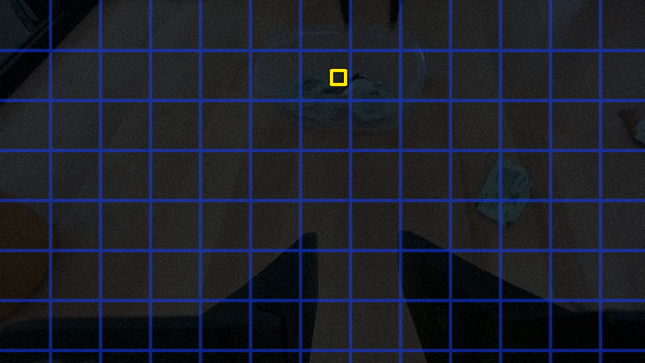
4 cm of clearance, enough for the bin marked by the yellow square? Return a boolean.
False

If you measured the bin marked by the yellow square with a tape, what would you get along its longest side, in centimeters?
14.4 cm.

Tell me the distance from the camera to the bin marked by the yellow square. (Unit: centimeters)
33.3 cm.

